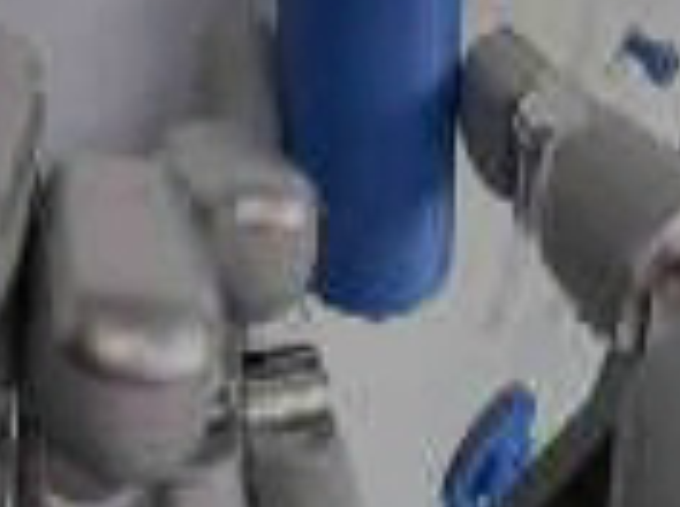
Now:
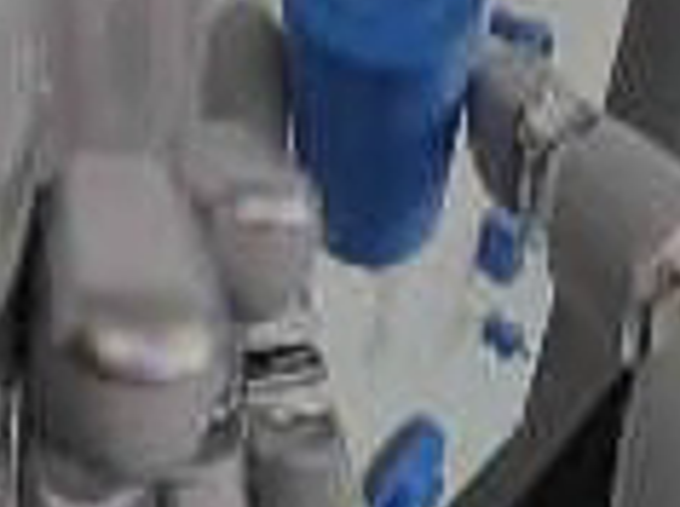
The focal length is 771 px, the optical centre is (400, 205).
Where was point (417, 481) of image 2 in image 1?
[507, 449]
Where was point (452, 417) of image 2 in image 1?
[536, 393]
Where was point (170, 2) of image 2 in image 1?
hidden
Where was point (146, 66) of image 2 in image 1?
hidden
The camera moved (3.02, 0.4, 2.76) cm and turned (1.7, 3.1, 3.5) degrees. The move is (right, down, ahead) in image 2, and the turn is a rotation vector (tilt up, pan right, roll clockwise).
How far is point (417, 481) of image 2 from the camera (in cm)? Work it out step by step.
In image 1: (507, 449)
Lens distortion: too large to triangulate
Estimated depth ≈ 33.0 cm
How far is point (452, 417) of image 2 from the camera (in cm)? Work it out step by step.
In image 1: (536, 393)
Lens distortion: too large to triangulate
Estimated depth ≈ 37.2 cm
